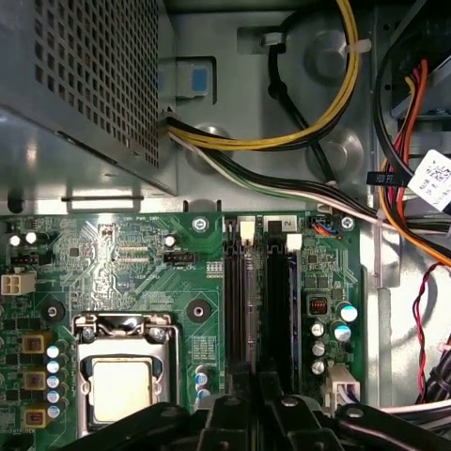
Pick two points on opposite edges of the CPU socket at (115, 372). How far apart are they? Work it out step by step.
True size ≈ 4.9 cm
Endpoints: (77, 374), (179, 369)
Size in the image = √((179 − 77)² + (374 − 369)²) = 102 px
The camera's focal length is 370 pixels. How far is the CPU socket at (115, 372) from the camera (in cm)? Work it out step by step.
Distance from the camera = focal length × true size ÷ size in the image = 370 × 4.9 ÷ 102 = 17.8 cm
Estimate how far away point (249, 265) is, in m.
0.174
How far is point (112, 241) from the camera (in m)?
0.188
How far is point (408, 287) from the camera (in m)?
0.193
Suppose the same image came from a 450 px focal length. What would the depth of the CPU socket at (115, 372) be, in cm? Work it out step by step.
Distance from the camera = focal length × true size ÷ size in the image = 450 × 4.9 ÷ 102 = 21.6 cm
